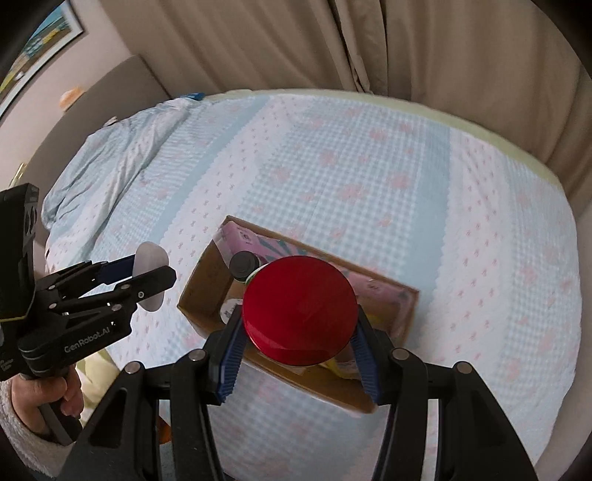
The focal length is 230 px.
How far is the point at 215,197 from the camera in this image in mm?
506

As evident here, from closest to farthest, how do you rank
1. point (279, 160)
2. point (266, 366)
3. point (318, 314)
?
point (318, 314) < point (266, 366) < point (279, 160)

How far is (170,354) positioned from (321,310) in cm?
40.4

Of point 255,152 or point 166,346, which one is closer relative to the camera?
point 166,346

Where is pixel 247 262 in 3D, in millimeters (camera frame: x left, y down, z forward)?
(80, 17, 368)

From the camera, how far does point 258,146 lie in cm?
55.2

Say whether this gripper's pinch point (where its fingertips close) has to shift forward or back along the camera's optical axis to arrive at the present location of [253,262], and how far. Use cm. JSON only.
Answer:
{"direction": "forward", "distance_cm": 23.5}

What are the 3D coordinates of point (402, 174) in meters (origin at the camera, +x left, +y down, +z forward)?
(-0.224, -0.164, 0.431)

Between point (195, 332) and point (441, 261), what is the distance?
458mm

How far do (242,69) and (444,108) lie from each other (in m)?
0.796

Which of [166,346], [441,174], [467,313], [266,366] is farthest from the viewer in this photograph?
[441,174]

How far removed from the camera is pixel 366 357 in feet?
0.276

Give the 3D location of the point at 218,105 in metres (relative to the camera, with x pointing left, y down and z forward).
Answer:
(0.311, -0.577, 0.731)

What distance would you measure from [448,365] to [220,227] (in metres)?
0.432

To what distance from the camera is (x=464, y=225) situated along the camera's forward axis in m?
0.358

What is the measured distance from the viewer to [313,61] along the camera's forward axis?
597 mm

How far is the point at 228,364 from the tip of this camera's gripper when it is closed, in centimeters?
5.9

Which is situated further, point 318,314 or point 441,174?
point 441,174

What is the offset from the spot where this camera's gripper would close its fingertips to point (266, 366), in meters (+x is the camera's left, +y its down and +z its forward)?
(0.037, 0.103, 0.123)

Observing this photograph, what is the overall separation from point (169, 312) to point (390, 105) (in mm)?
779

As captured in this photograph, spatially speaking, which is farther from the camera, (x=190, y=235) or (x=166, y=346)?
(x=190, y=235)

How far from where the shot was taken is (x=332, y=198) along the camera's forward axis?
439 mm

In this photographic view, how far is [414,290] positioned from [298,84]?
2.715 ft

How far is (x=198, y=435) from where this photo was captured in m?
0.043

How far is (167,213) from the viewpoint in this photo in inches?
20.60

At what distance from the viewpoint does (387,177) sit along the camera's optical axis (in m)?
0.435

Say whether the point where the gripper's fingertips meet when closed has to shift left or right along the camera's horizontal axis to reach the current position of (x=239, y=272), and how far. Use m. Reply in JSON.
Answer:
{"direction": "left", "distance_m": 0.094}
